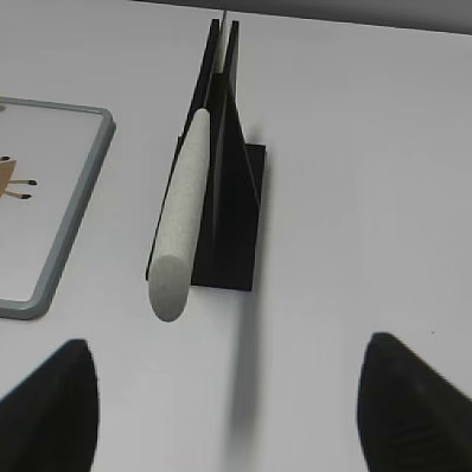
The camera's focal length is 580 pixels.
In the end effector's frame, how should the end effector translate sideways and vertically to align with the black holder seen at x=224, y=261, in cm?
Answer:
Left 0.1 cm and down 10.3 cm.
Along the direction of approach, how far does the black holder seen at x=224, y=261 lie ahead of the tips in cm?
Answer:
About 29.0 cm.
